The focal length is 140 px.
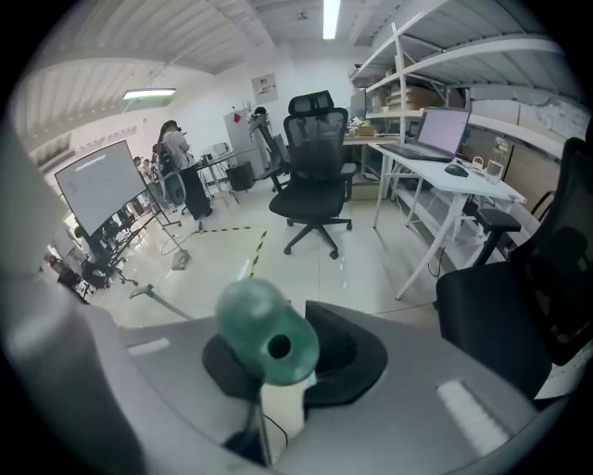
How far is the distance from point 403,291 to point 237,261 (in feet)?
4.281

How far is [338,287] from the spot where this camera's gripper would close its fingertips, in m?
0.892

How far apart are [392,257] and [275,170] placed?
112.9cm

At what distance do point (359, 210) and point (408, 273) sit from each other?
883 millimetres

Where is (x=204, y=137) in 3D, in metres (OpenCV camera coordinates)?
(-2.381, -2.495, 2.736)

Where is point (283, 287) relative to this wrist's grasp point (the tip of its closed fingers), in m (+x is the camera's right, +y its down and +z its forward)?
(-0.098, 0.318, 0.861)

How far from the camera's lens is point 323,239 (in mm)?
1260

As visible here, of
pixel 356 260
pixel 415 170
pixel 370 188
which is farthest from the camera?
pixel 370 188

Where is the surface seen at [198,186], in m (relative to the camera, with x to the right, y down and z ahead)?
(-1.510, -0.757, 1.807)

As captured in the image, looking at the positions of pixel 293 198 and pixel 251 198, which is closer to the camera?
pixel 293 198

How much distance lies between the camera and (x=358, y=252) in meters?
1.081

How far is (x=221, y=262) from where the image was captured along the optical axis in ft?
4.104

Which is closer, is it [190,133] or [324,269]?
[324,269]

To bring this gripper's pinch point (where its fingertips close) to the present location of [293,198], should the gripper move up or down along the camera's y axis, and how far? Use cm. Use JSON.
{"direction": "up", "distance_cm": 31.2}

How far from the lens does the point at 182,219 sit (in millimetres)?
2224

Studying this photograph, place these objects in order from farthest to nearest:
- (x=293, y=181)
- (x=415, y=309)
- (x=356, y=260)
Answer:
(x=293, y=181) > (x=356, y=260) > (x=415, y=309)

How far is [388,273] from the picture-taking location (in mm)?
889

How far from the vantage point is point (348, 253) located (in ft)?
3.585

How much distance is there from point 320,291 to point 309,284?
9.3 centimetres

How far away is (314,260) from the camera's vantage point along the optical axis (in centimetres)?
110.4

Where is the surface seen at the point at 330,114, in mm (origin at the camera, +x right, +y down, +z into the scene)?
(242, -897, 831)

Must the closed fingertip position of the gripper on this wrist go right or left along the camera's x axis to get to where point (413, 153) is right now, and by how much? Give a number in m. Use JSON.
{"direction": "right", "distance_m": 0.529}

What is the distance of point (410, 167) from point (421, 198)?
1133 millimetres

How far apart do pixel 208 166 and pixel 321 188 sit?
5.906 feet

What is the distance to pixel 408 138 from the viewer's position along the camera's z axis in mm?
1120

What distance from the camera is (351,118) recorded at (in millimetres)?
1521

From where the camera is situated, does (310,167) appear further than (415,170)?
Yes
